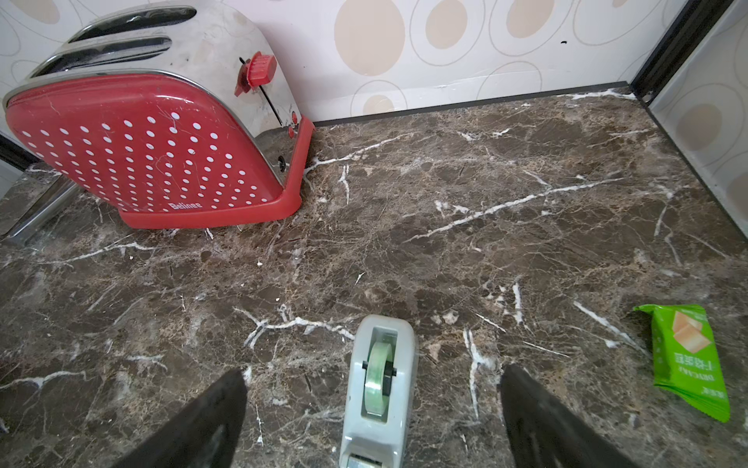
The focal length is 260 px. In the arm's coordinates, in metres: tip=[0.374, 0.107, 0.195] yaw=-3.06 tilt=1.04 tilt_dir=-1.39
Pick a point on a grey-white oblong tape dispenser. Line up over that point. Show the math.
Grey-white oblong tape dispenser: at (378, 389)
Where the gripper would land: (401, 398)
Gap right in the picture ≈ -0.017 m
Gap up in the picture ≈ 0.005 m
Picture right, in the arm's axes = (cos(yaw), sin(yaw)) = (cos(-3.06), sin(-3.06)) = (-0.997, -0.082)
Picture up, in the arm's axes = (-sin(yaw), cos(yaw)) = (0.082, -0.997)
Move = gap right × picture right + gap up × picture up = -0.017 × (-0.997, -0.082) + 0.005 × (0.082, -0.997) = (0.017, -0.004) m
New position = tip + move = (0.374, 0.107) + (0.017, -0.004) = (0.391, 0.103) m
Length of the move = √(0.017² + (-0.004)²) = 0.017 m
Lined up to begin with (within 0.02 m)? 0.017 < 0.02, so yes
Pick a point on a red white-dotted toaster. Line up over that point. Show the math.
Red white-dotted toaster: at (154, 154)
Where the gripper would land: (401, 398)
Gap right in the picture ≈ -0.238 m
Gap up in the picture ≈ 0.198 m
Picture right, in the arm's axes = (cos(yaw), sin(yaw)) = (cos(-3.06), sin(-3.06)) = (-0.997, -0.082)
Picture up, in the arm's axes = (-sin(yaw), cos(yaw)) = (0.082, -0.997)
Move = gap right × picture right + gap up × picture up = -0.238 × (-0.997, -0.082) + 0.198 × (0.082, -0.997) = (0.254, -0.178) m
New position = tip + move = (0.374, 0.107) + (0.254, -0.178) = (0.628, -0.071) m
Length of the move = √(0.254² + (-0.178)²) = 0.310 m
Lined up to begin with (within 0.02 m)? 0.310 ≥ 0.02, so no
